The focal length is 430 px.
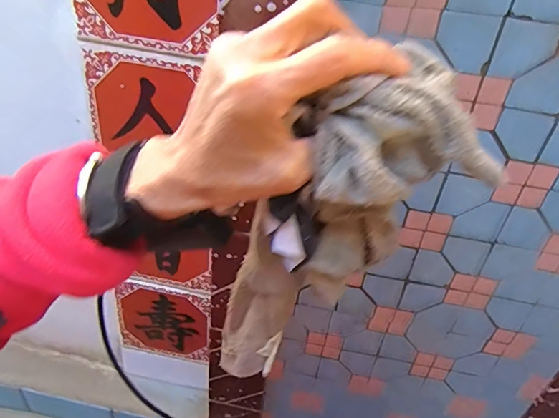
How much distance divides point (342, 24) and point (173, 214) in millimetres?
134

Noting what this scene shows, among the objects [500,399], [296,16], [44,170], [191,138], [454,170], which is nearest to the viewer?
[296,16]

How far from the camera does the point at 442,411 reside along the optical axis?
52.8 centimetres

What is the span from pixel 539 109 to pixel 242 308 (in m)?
0.270

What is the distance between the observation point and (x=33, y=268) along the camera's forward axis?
0.235m

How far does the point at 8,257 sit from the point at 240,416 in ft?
1.448

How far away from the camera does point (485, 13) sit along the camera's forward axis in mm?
284

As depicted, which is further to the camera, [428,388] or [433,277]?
[428,388]

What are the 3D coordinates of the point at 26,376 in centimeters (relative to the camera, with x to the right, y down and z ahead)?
(-38.2, 25.3, 65.1)

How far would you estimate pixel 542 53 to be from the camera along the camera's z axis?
291 millimetres

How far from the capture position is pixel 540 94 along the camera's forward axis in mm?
305

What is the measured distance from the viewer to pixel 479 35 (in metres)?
0.292

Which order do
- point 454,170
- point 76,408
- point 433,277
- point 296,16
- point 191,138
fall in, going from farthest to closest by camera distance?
point 76,408, point 433,277, point 454,170, point 191,138, point 296,16

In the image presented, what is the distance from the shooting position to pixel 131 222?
0.239 m

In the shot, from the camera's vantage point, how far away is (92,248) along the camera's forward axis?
0.231 m

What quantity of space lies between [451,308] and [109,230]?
1.126 feet

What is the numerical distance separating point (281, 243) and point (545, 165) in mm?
228

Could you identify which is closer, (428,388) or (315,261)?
(315,261)

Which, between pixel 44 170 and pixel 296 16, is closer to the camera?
pixel 296 16

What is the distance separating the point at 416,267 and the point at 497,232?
7.8 centimetres

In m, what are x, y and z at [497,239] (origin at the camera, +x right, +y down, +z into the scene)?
(0.191, 0.027, 0.377)

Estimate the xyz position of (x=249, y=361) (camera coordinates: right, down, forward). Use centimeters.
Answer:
(-2.4, 12.5, 35.1)

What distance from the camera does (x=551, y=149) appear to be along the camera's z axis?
0.325 metres
